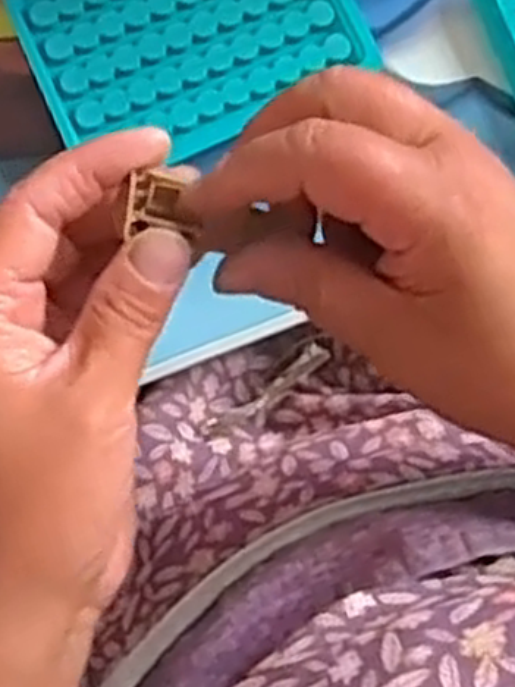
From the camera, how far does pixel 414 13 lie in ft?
1.510

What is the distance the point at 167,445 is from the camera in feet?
1.480

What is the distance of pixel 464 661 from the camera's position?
261 millimetres

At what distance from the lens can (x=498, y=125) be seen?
1.508 feet

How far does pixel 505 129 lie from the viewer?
18.08 inches

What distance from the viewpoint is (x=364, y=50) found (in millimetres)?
433

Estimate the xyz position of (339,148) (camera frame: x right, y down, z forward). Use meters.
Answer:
(0.022, -0.052, 0.284)

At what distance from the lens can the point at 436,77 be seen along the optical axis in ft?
1.498

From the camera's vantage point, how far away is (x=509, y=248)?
29.2 centimetres

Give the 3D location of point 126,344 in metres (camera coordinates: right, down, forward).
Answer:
(-0.036, 0.000, 0.302)

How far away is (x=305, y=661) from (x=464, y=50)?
0.279 metres

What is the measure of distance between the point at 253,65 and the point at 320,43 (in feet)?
0.096

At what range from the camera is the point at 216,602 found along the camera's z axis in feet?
1.166

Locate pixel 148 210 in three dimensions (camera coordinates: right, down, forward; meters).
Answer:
(-0.032, -0.039, 0.313)

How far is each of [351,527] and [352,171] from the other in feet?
0.403
